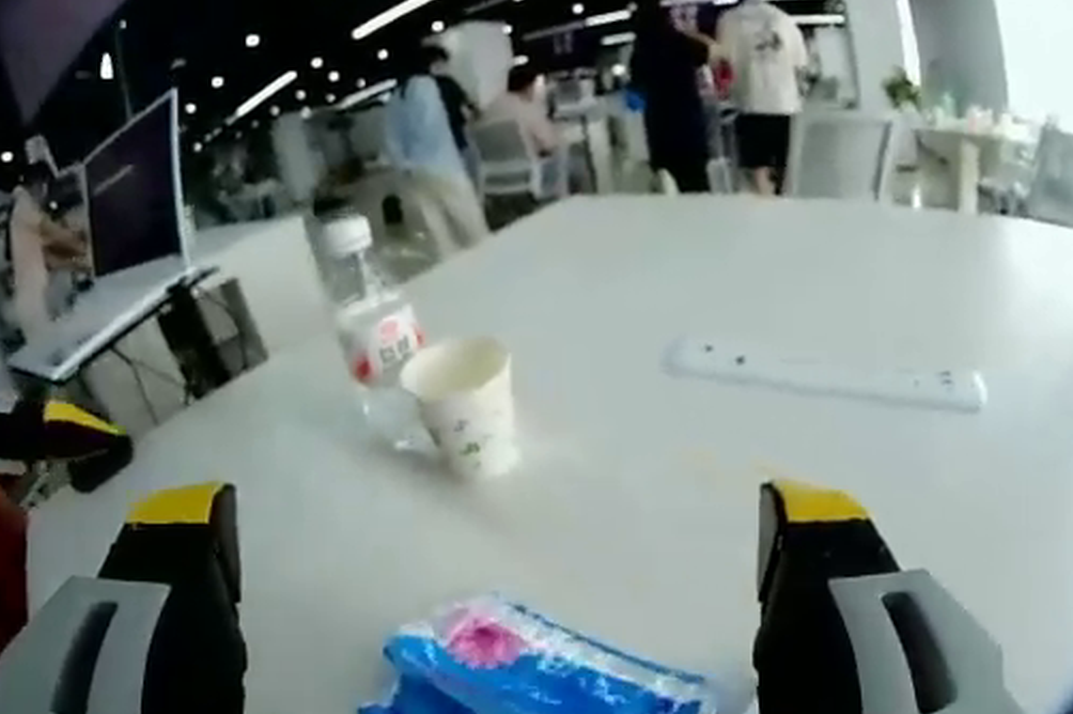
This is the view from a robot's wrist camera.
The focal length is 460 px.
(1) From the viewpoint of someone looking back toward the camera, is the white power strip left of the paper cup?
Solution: yes
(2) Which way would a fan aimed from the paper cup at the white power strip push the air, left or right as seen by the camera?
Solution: right
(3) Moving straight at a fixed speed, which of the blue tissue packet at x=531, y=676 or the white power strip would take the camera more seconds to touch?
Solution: the white power strip
